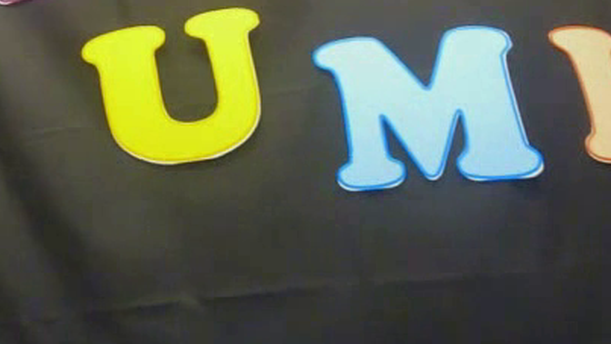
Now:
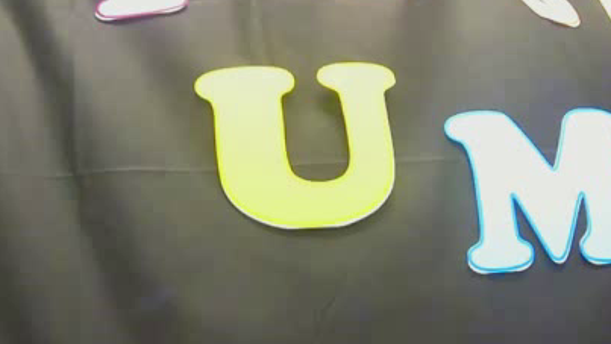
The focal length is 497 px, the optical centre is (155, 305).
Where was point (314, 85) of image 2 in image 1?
[184, 36]
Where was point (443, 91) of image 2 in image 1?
[313, 23]
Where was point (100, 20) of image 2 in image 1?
[1, 5]
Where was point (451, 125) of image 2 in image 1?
[320, 54]
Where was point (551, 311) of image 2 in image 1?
[430, 225]
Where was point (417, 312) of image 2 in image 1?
[290, 231]
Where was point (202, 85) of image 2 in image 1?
[87, 51]
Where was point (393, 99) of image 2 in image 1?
[258, 38]
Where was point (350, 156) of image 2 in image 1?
[219, 95]
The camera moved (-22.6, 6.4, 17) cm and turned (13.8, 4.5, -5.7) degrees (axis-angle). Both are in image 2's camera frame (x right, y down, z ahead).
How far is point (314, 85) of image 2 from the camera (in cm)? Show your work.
Same point in image 1: (184, 36)
Lens distortion: too large to triangulate
Depth by eye ≈ 71.0 cm
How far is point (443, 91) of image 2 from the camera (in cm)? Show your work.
Same point in image 1: (313, 23)
Lens distortion: too large to triangulate
Depth by eye ≈ 65.0 cm
